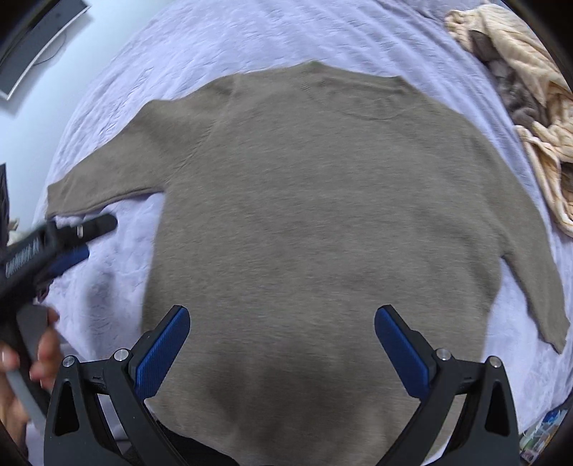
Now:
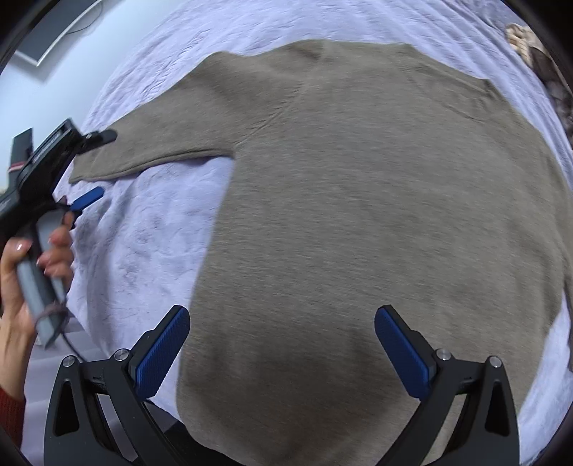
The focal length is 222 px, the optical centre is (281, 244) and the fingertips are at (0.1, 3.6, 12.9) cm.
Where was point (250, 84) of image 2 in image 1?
[175, 128]
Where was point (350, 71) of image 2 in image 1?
[254, 102]
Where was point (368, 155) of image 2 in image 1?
[262, 176]
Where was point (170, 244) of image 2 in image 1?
[127, 265]
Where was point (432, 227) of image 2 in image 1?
[321, 228]
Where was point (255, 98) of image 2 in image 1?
[179, 140]
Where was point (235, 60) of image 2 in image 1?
[165, 106]
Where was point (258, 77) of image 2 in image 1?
[180, 122]
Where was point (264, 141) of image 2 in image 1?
[184, 177]
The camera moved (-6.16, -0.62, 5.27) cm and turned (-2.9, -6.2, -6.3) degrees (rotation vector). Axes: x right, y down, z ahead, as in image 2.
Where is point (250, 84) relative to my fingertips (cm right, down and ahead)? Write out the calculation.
Same point in image 1: (175, 128)
Lens distortion: too large to triangulate
Depth ~ 19.1 cm
Right of the camera ~ -3.3 cm
Down from the camera ~ -17.3 cm
From the fingertips = (right, down, depth) - fingertips = (-3.3, -17.3, 19.1) - (0.1, 3.6, 12.9) = (-3.4, -20.9, 6.2) cm
Is that point where the fingertips would close? no
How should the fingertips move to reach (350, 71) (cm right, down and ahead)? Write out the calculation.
Same point in image 1: (254, 102)
Lens distortion: too large to triangulate
Depth ~ 17.6 cm
Right of the camera ~ 7.5 cm
Down from the camera ~ -18.7 cm
From the fingertips = (right, down, depth) - fingertips = (7.5, -18.7, 17.6) - (0.1, 3.6, 12.9) = (7.4, -22.3, 4.7) cm
Is that point where the fingertips would close? no
